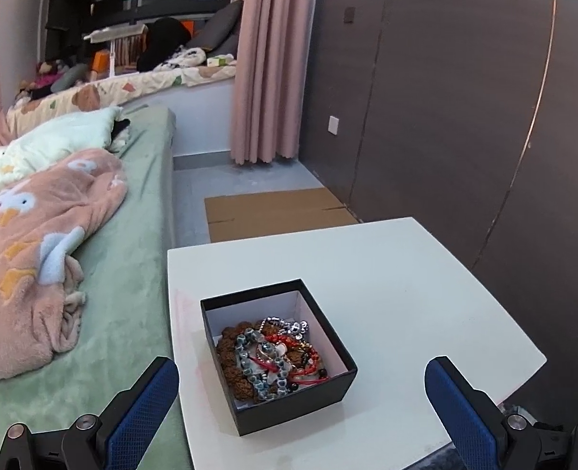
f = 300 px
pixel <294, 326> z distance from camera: 28.3 centimeters
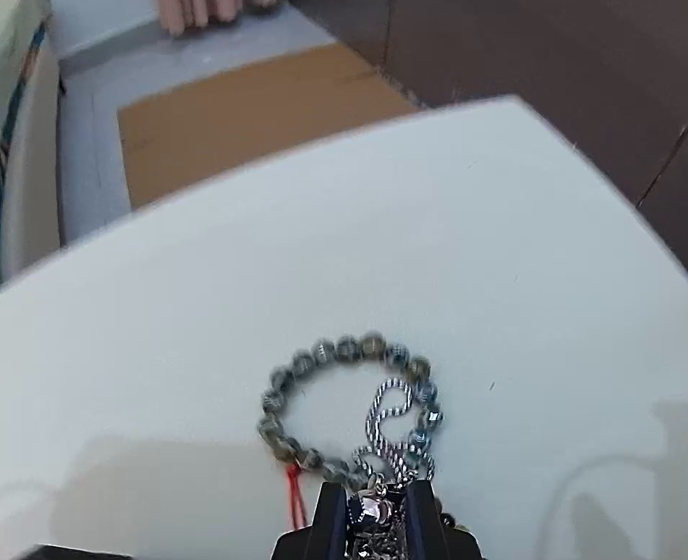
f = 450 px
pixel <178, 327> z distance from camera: 18.2 centimeters
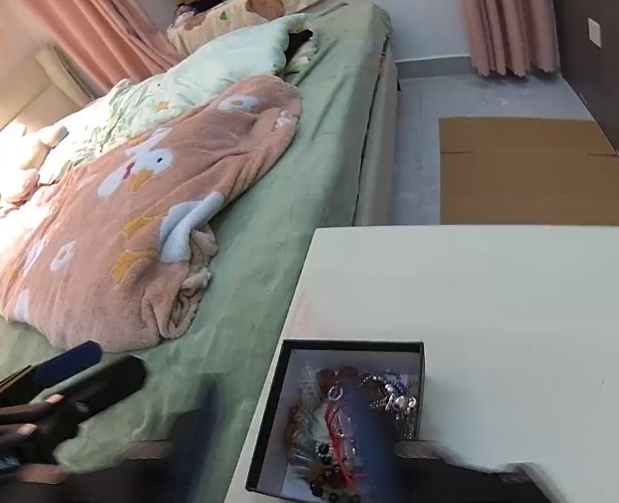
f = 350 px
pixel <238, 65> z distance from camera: 77.1 centimeters
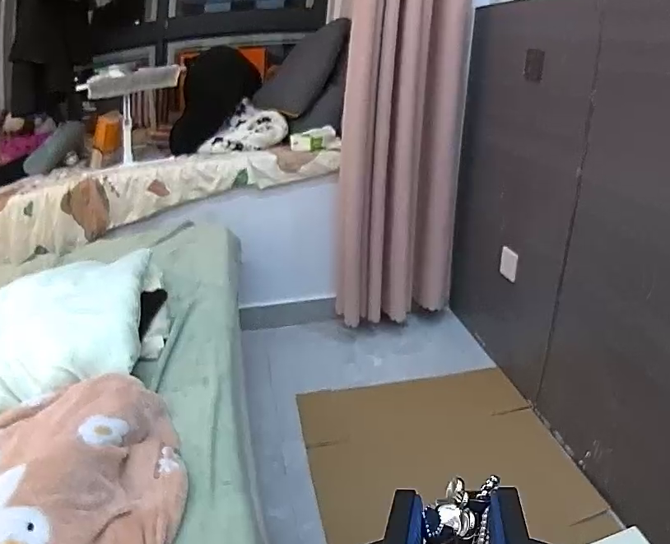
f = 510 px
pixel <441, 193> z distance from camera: 171.1 centimeters
